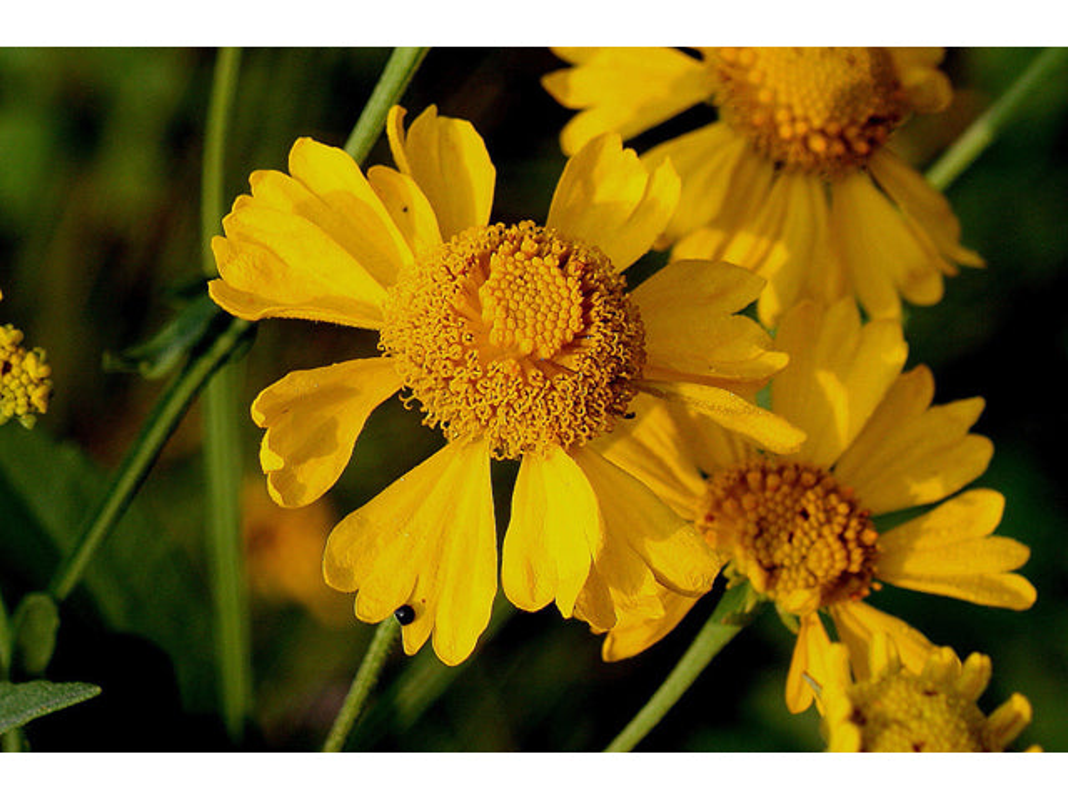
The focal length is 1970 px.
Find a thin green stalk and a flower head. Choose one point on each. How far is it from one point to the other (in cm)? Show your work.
Thin green stalk: pixel (226, 438), depth ≈ 14.8 cm
Flower head: pixel (489, 372), depth ≈ 12.7 cm
Gap in the image plane ≈ 2.1 cm
Depth gap = 14.8 − 12.7 = 2.1 cm
Straight-line distance = √(gap in the image plane² + depth gap²) = √(2.1² + 2.1²) = 3.0 cm
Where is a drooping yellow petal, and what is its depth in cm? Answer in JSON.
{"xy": [424, 551], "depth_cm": 12.8}
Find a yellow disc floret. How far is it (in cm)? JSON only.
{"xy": [514, 339], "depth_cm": 12.7}
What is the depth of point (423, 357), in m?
0.13
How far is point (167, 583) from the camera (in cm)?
15.8
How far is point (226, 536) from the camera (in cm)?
14.9
